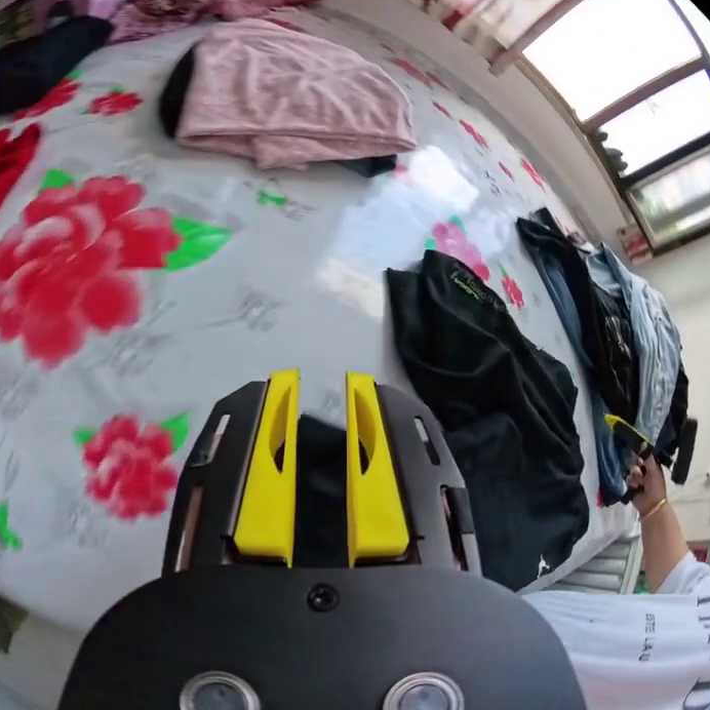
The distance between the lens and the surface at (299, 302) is 11 inches.
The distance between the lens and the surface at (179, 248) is 9 inches.
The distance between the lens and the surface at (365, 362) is 12 inches.
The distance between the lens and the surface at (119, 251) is 8 inches.
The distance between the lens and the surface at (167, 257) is 9 inches.
